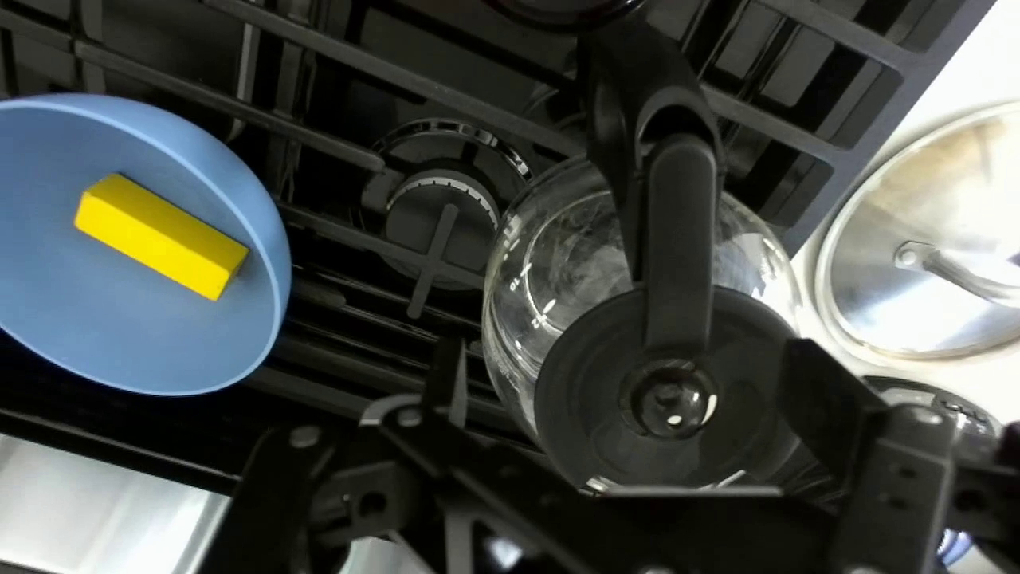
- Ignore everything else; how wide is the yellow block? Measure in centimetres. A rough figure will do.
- ~4 centimeters
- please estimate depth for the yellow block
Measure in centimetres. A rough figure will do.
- ~32 centimeters
